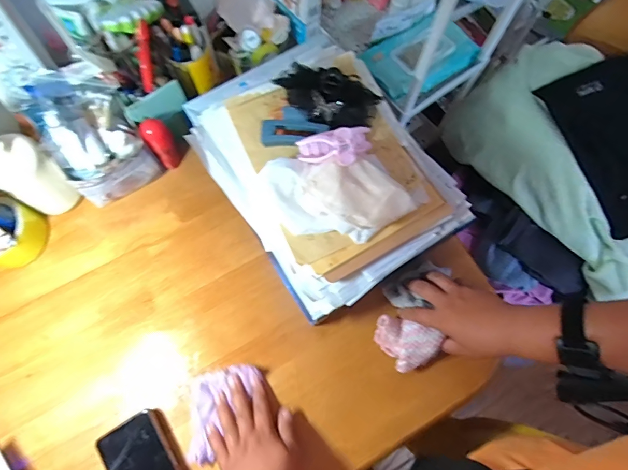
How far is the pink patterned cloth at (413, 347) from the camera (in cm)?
54.3
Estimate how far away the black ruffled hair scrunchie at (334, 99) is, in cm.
51.8
